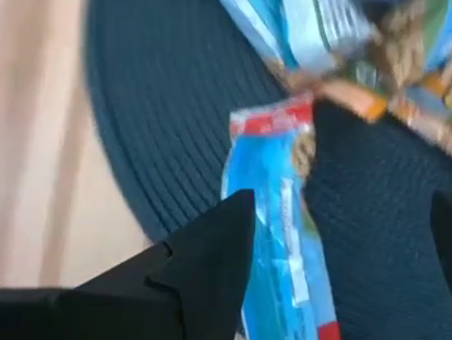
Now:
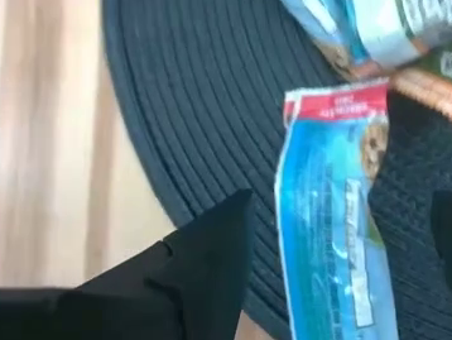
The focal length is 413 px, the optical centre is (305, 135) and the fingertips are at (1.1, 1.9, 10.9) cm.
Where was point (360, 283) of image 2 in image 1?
[296, 265]
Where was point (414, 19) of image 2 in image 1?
[332, 37]
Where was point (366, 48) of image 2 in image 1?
[297, 60]
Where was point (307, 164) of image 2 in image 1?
[249, 171]
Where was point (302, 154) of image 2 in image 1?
[244, 163]
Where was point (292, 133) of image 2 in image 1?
[236, 146]
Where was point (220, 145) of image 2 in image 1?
[181, 151]
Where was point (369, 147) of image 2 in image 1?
[299, 151]
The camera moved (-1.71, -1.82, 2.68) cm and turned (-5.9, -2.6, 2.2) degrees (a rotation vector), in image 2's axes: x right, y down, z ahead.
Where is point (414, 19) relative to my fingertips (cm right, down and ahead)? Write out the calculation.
In image 1: (332, 37)
Lens distortion: small
With the camera's turn undone = (332, 37) rotated by (5.9, 2.6, -2.2) degrees = (347, -11)
Shift in x = 347 − 414 = -67 px
Pixels from centre = 347 − 305 = 42 px
Depth = (focal length × move right − pixels from centre × move ahead) / shift = (413 × (-1.71) − 42 × 2.68) / (-67) = (-706.23 − 112.56) / (-67) = -818.79 / (-67) = 12.2 cm
Right of the camera = (x − centre x) × depth / focal length = (414 − 305) × 12.2 / 413 = 3.2 cm
Down from the camera = (y − centre y) × depth / focal length = (19 − 135) × 12.2 / 413 = -3.4 cm
From the fingertips = (right, down, depth) − fingertips = (3.2, -3.4, 12.2) − (1.1, 1.9, 10.9) = (2.1, -5.3, 1.3) cm
Would the fingertips close on that exact spot? no
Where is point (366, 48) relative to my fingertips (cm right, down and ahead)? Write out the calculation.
In image 1: (297, 60)
Lens distortion: small
With the camera's turn undone = (297, 60) rotated by (5.9, 2.6, -2.2) degrees = (312, 15)
Shift in x = 312 − 366 = -54 px
Pixels from centre = 312 − 305 = 7 px
Depth = (focal length × move right − pixels from centre × move ahead) / shift = (413 × (-1.71) − 7 × 2.68) / (-54) = (-706.23 − 18.76) / (-54) = -724.99 / (-54) = 13.4 cm
Right of the camera = (x − centre x) × depth / focal length = (366 − 305) × 13.4 / 413 = 2.0 cm
Down from the camera = (y − centre y) × depth / focal length = (48 − 135) × 13.4 / 413 = -2.8 cm
From the fingertips = (right, down, depth) − fingertips = (2.0, -2.8, 13.4) − (1.1, 1.9, 10.9) = (0.9, -4.7, 2.5) cm
Would the fingertips close on that exact spot? no
